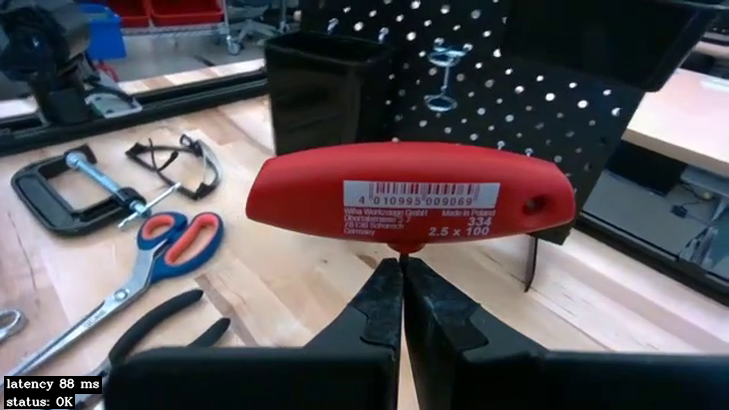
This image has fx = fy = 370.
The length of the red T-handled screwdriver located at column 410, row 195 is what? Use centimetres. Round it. 8
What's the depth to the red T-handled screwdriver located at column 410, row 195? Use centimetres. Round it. 8
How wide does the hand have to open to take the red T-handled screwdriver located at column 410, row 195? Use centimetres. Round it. 3
